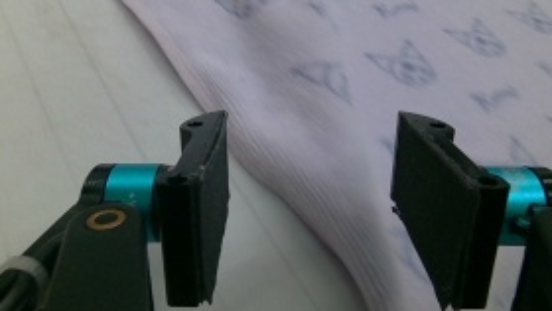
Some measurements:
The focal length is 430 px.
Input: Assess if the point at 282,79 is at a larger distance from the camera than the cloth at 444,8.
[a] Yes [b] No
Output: b
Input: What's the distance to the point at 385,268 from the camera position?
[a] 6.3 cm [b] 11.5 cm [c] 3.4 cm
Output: b
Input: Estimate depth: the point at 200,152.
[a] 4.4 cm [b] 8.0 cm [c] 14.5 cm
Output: b
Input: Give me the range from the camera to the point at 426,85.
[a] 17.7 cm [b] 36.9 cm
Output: a
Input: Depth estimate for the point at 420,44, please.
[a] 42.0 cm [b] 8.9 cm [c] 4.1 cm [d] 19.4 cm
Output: d
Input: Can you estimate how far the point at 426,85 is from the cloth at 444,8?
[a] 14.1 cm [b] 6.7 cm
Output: b
